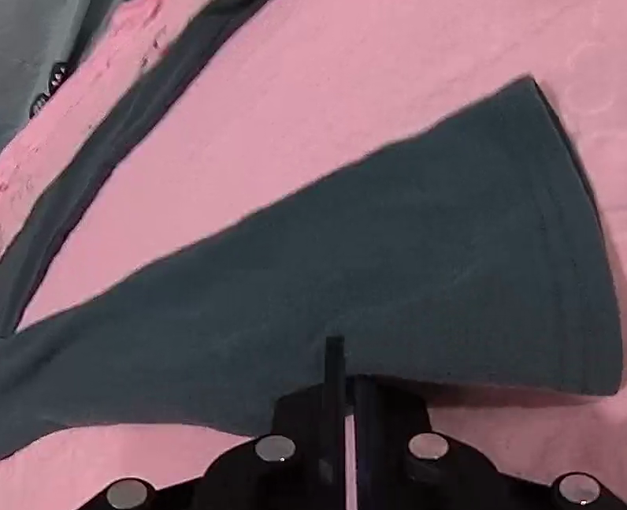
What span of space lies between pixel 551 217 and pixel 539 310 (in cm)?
2.8

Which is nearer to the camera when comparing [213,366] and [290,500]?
[290,500]

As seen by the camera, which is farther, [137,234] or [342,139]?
[137,234]

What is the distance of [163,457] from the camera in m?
0.182

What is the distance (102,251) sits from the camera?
324mm

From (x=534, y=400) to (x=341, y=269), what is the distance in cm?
7.9

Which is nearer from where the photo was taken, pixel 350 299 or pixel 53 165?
pixel 350 299

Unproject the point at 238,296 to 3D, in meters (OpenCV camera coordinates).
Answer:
(-0.030, 0.017, 0.191)

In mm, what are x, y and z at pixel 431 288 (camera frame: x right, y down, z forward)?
(34, 10, 138)

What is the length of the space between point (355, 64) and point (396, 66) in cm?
2.8

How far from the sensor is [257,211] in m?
0.211

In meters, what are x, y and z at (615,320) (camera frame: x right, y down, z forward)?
(0.072, 0.017, 0.100)

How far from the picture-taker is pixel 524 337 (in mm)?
113

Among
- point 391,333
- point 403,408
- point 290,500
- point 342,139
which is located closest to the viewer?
point 290,500

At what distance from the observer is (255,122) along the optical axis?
26.0cm

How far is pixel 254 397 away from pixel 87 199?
306 mm

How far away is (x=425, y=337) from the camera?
0.131 m

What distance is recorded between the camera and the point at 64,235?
0.400 m

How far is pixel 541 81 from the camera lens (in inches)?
6.02

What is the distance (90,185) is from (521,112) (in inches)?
14.34

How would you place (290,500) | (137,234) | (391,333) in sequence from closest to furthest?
1. (290,500)
2. (391,333)
3. (137,234)

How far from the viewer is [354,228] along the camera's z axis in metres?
0.170

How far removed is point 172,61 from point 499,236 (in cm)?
33.2
